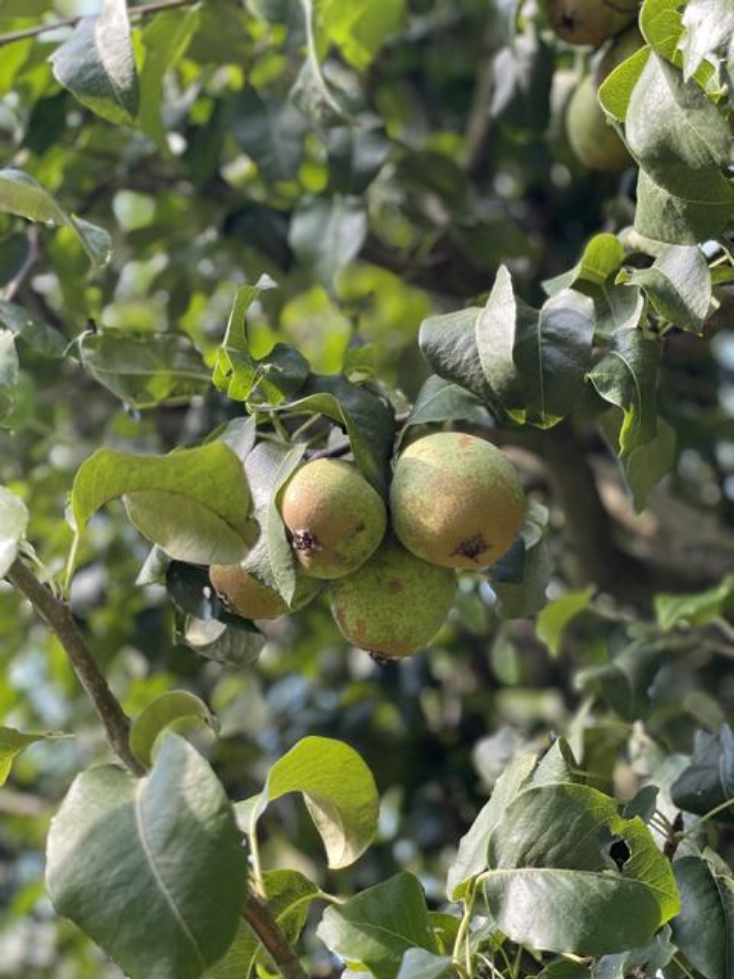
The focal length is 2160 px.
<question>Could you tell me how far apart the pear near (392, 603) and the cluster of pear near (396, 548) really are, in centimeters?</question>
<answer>Approx. 2.0 cm.</answer>
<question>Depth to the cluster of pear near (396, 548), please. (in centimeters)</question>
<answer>Approx. 74.5 cm.</answer>
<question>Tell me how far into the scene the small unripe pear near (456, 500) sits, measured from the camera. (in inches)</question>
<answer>Approx. 28.0 in.</answer>
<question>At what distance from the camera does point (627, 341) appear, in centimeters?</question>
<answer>Approx. 73.2 cm.</answer>
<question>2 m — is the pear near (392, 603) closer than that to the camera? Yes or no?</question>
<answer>Yes.</answer>
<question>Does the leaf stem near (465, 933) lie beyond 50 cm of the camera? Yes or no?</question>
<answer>Yes.</answer>
